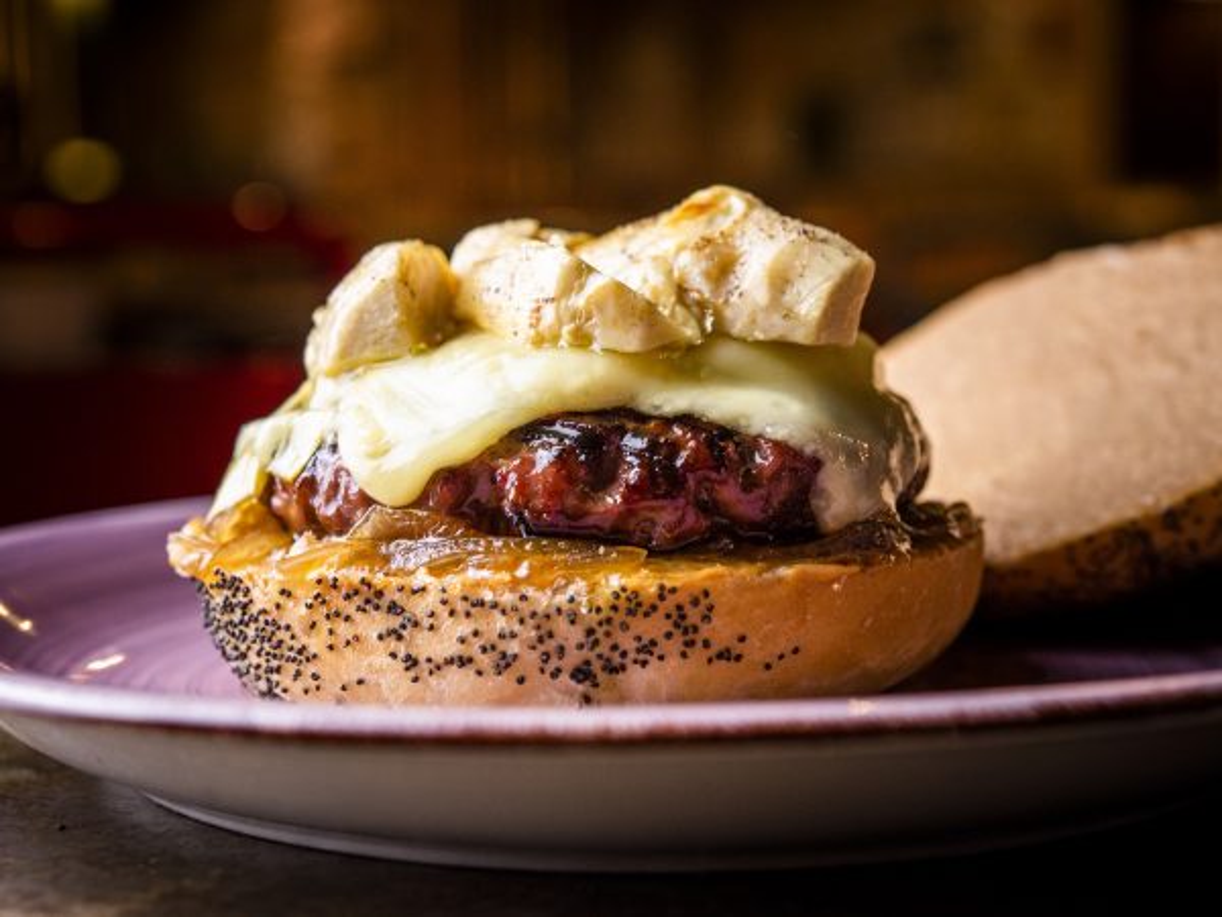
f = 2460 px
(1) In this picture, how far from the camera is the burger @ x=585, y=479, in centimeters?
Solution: 33.0cm
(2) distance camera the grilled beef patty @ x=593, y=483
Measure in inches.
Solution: 13.0in
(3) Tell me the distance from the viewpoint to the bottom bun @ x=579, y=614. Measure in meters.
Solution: 0.326m
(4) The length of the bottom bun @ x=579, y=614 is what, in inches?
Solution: 4.1in
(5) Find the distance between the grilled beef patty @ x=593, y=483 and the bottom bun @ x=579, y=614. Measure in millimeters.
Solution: 18mm
